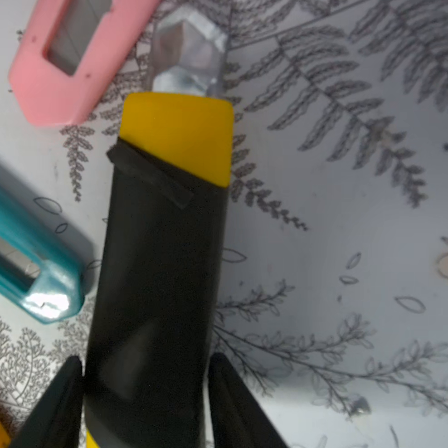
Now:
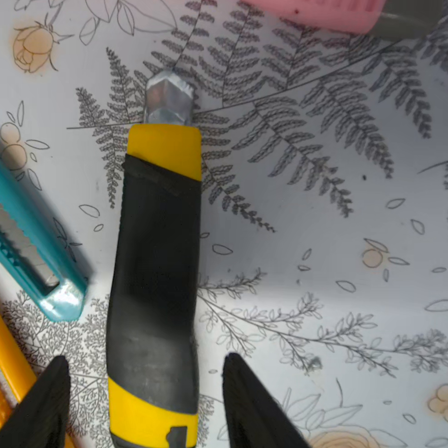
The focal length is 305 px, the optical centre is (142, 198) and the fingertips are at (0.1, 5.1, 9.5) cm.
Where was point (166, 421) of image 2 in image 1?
out of view
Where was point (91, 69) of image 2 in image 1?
[35, 1]
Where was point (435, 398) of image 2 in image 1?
out of view
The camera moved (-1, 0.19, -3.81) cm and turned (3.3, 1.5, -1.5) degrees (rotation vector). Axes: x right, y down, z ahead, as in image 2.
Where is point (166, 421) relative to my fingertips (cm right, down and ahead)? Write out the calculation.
Match in image 1: out of view, so can't triangulate
Depth ≈ 11.2 cm
Right of the camera ≈ 0.9 cm
Down from the camera ≈ 7.6 cm
Offset = (right, down, depth) - fingertips = (0.9, 7.6, 11.2) - (0.1, 5.1, 9.5) = (0.8, 2.5, 1.7) cm
Between the fingers? no
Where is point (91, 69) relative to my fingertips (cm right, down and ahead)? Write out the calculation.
Match in image 1: (35, 1)
Lens distortion: small
Corrected for the turn = (35, 1) rotated by (-3.3, -1.5, 1.5) degrees = (35, 21)
Disparity in x = 35 - 91 = -56 px
Pixels from centre = 35 - 142 = -107 px
Depth = (focal length · move right - pixels from centre · move ahead) / disparity = (305 · (-1) - (-107) · (-3.81)) / (-56) = (-305 - 407.67) / (-56) = -712.67 / (-56) = 12.7 cm
Right of the camera ≈ -2.1 cm
Down from the camera ≈ -5.0 cm
Offset = (right, down, depth) - fingertips = (-2.1, -5.0, 12.7) - (0.1, 5.1, 9.5) = (-2.2, -10.1, 3.2) cm
Between the fingers? no
